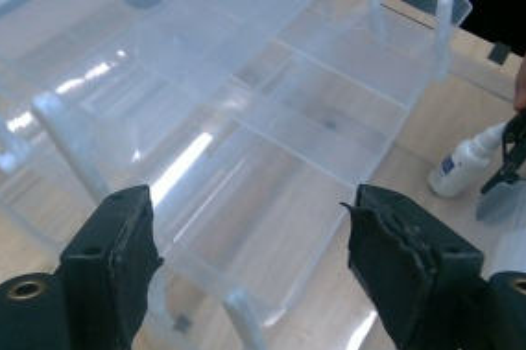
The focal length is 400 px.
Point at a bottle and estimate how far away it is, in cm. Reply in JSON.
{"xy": [462, 164], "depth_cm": 34.6}
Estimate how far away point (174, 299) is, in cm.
30.1
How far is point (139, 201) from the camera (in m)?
0.099
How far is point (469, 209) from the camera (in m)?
0.379
